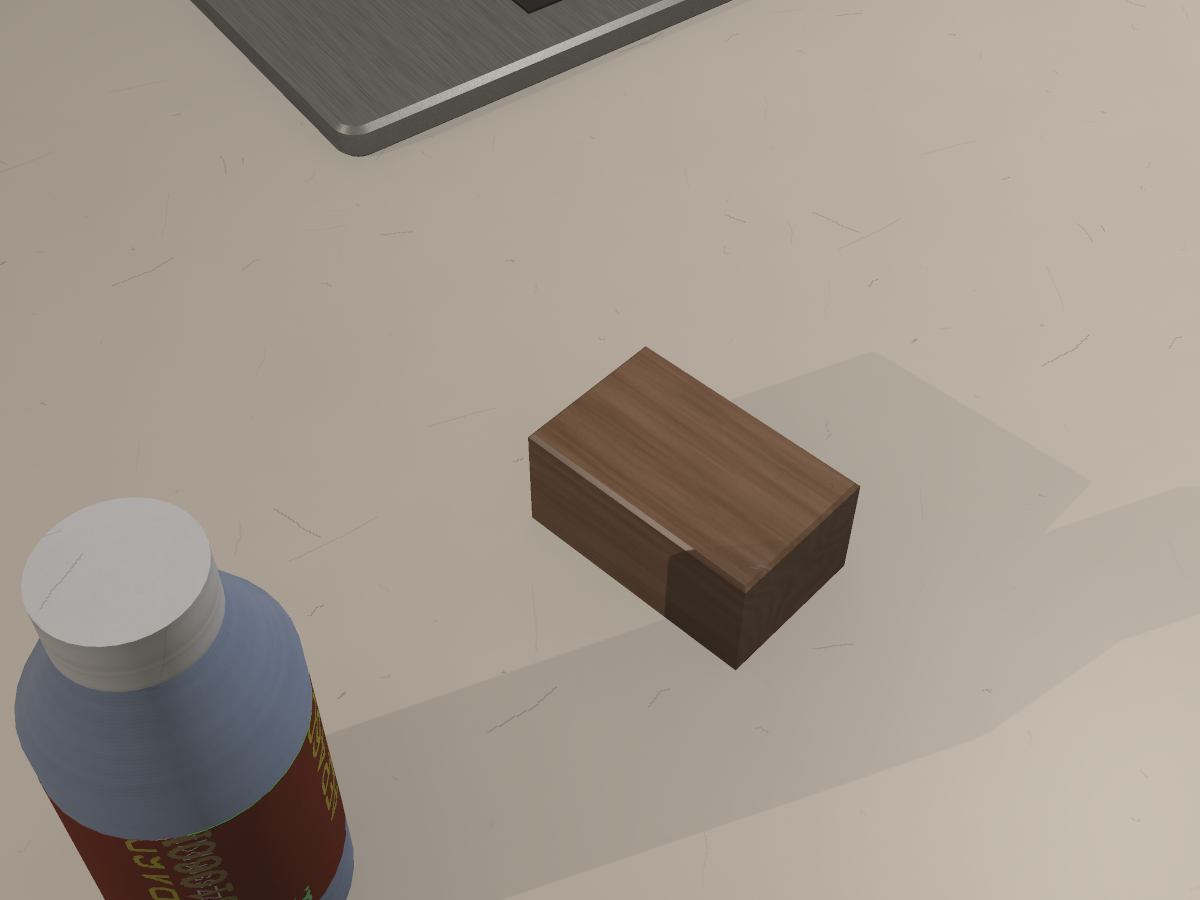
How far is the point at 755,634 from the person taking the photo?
1.179 feet

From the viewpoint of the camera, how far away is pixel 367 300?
447mm

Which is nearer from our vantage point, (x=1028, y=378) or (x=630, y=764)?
(x=630, y=764)

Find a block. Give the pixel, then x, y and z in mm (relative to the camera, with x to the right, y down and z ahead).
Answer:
(691, 504), at (21, 13, 355)

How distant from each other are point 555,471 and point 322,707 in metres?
0.08

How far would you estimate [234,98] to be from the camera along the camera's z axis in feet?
1.68

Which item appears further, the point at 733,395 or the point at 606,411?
the point at 733,395

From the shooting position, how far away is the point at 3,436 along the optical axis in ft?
1.35

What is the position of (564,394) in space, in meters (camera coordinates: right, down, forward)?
(-0.010, -0.015, 0.423)

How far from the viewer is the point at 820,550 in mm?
363

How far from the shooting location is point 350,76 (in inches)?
19.64

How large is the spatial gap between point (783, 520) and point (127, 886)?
16.0 cm

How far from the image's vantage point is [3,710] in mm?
356

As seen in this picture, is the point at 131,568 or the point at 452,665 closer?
the point at 131,568

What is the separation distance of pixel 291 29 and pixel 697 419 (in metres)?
0.23

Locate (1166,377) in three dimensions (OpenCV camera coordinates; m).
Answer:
(0.158, -0.020, 0.427)

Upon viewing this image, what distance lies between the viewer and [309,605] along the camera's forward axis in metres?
0.38

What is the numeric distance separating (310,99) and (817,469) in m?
0.23
